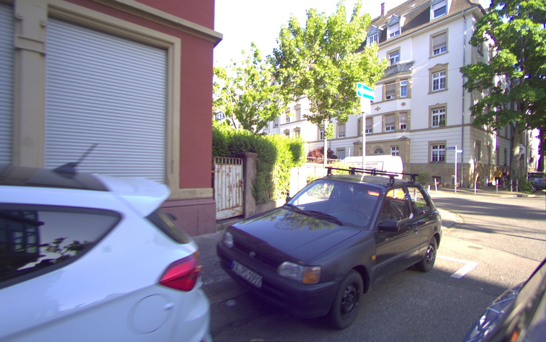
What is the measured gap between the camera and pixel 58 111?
435 cm

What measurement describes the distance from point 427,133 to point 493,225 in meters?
20.6

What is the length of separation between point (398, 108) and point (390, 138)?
2.95 metres

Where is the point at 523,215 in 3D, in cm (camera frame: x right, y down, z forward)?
(830, 149, 924)

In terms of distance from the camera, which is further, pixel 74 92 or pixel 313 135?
pixel 313 135

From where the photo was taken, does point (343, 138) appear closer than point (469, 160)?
No

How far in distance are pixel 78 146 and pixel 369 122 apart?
30363 mm

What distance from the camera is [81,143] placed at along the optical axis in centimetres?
456

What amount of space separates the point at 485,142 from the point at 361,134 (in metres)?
11.1

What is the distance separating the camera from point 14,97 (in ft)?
13.0

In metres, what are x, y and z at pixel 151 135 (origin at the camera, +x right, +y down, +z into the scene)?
(-2.20, -0.57, 5.26)

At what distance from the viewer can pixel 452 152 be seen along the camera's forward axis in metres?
24.3

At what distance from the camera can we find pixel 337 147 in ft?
118

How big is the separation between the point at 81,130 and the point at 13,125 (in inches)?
32.3

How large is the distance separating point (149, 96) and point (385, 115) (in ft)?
92.4

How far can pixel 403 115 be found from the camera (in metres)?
27.8

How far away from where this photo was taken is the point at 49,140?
4.29 m

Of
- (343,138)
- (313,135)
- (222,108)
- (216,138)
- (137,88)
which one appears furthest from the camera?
(313,135)

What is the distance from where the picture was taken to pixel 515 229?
23.7ft

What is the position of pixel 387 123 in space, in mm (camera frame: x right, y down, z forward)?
(12208, -4365, 29176)

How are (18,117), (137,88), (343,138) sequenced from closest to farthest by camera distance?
1. (18,117)
2. (137,88)
3. (343,138)

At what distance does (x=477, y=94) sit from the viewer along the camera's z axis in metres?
23.8

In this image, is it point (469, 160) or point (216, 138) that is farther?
point (469, 160)
